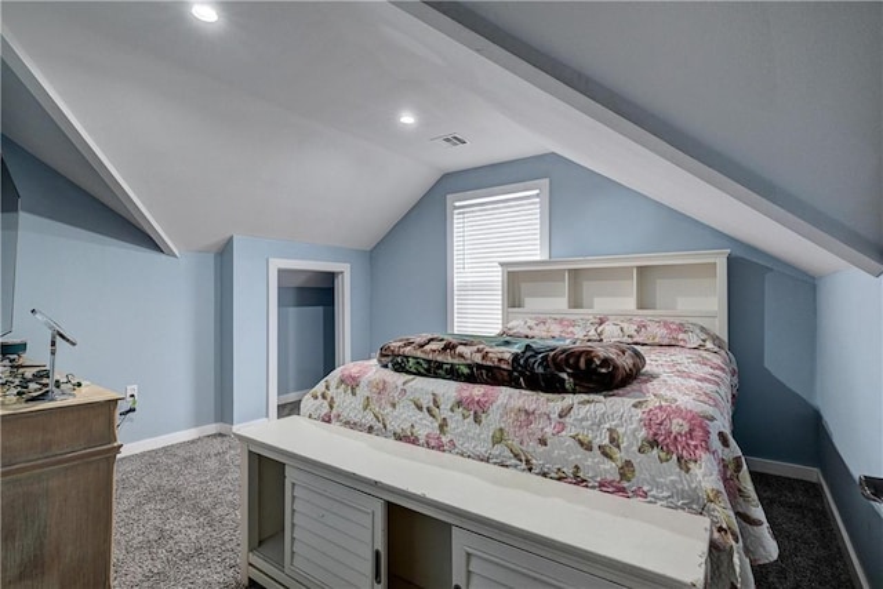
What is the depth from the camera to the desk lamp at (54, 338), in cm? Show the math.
Opposite edges: (37, 308), (55, 399)
True size across the view ≈ 31.0 cm
Size in pixels = √((55 - 37)² + (399 - 308)²) = 93 px
Focal length ≈ 420 px
Distance from the camera = focal length × true size / size in pixels = 420 × 31.0 / 93 = 140.0 cm
